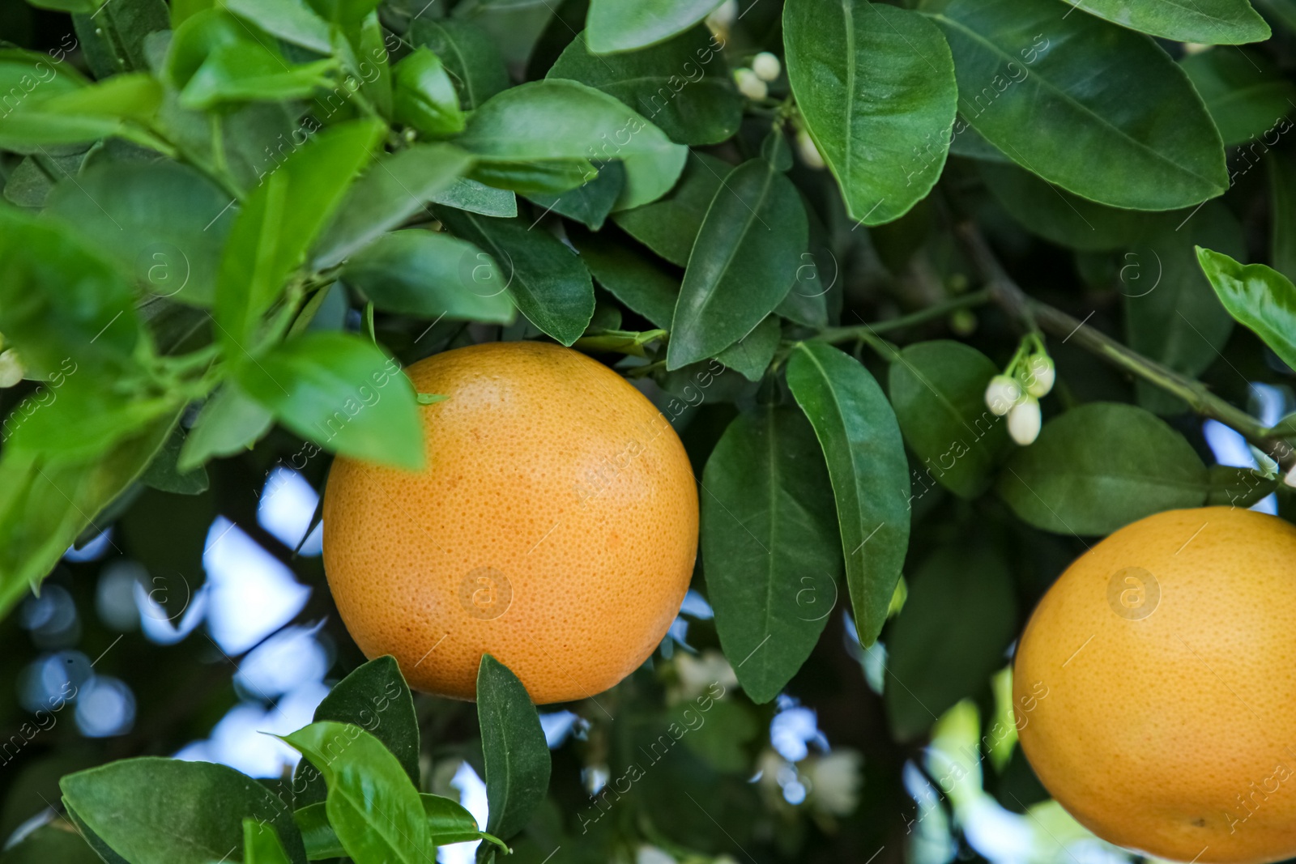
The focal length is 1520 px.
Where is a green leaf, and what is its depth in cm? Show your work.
Pixel: (859, 472)
Opposite edges: (827, 345), (876, 637)
Size in pixels = √((876 − 827)² + (637 − 345)²) = 296 px
Real size ≈ 9.4 cm
Distance from the camera = focal length × real size ÷ size in pixels = 1520 × 9.4 ÷ 296 = 48.3 cm
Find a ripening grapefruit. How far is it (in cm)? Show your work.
Pixel: (516, 526)
Opposite edges: (345, 622), (677, 438)
Size in pixels = √((677 − 345)² + (622 − 438)²) = 380 px
Real size ≈ 11.0 cm
Distance from the camera = focal length × real size ÷ size in pixels = 1520 × 11.0 ÷ 380 = 44.0 cm
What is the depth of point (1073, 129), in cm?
48.7
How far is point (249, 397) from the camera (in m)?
0.339
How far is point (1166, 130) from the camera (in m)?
0.483
